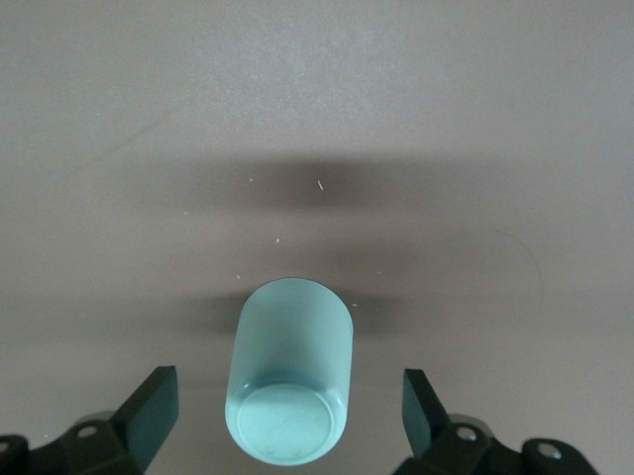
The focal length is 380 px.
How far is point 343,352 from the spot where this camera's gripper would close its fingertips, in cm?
5.0

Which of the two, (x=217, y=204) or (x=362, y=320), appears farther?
(x=362, y=320)

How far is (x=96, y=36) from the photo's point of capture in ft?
0.661

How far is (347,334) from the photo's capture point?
0.229 m

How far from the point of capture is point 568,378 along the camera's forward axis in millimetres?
264

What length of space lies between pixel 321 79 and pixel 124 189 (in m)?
0.131

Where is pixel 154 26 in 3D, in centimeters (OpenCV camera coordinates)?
(-8.7, -11.2, 20.0)

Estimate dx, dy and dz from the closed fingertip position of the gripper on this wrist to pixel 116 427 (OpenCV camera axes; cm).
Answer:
(-5.0, -0.4, -5.1)

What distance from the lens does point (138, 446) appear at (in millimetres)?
117

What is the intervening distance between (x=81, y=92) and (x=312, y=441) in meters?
0.218

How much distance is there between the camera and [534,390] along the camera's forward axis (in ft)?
0.873

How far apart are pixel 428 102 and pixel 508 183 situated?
0.068m

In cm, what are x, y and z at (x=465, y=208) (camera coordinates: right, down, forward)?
(8.7, -1.8, 22.9)

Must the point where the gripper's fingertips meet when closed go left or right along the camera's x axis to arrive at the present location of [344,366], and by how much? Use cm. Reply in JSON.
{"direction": "right", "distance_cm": 2.4}

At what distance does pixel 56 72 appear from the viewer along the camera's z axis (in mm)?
206

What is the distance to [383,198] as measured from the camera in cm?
22.7

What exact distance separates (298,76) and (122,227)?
5.40 inches

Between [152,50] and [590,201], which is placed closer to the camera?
[152,50]

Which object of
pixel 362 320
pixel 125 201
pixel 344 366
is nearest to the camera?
pixel 344 366

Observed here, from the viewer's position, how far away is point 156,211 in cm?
22.8

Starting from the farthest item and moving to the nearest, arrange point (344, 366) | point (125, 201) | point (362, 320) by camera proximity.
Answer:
point (362, 320), point (125, 201), point (344, 366)

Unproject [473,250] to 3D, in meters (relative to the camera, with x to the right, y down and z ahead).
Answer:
(0.095, 0.007, 0.237)

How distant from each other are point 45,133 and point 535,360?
0.338 m

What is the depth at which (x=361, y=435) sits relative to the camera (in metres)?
0.277

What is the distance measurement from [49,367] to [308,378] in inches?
8.03

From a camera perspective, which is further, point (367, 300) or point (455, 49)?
point (367, 300)

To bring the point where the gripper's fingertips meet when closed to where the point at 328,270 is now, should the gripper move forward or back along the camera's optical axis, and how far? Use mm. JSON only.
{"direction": "forward", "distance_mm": 76}
